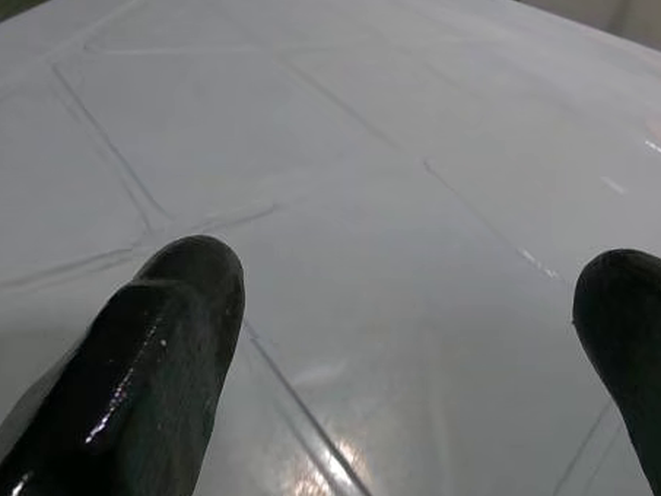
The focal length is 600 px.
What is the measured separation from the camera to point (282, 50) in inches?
12.12

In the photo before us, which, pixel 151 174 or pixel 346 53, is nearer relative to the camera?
pixel 151 174

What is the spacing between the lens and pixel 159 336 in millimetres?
70

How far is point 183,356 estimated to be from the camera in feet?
0.245

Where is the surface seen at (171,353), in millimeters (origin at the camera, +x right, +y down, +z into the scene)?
(-18, 12, 71)

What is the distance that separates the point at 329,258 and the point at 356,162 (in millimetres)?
65

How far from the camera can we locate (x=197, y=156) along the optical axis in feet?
0.636

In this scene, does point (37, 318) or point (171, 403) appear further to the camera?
point (37, 318)

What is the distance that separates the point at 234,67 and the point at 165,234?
0.134m

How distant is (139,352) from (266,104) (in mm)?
190

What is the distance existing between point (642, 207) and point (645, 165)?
7.1 centimetres

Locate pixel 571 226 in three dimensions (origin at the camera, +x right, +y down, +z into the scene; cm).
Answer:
(9.6, -0.8, 22.9)

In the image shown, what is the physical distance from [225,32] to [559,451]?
255 mm

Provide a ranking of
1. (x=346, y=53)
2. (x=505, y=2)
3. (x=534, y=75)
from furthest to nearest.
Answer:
(x=505, y=2), (x=534, y=75), (x=346, y=53)

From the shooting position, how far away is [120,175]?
0.568 feet

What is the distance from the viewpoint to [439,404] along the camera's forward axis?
5.36 inches

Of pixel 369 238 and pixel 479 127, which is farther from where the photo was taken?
pixel 479 127

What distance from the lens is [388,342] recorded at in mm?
148

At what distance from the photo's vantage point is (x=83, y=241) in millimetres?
147

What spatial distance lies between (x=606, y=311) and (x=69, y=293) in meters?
0.108

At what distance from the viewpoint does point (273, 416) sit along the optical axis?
0.121 meters

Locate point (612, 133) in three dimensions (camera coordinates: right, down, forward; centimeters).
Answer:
(17.9, -7.2, 36.0)

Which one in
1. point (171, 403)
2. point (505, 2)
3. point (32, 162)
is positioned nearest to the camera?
point (171, 403)
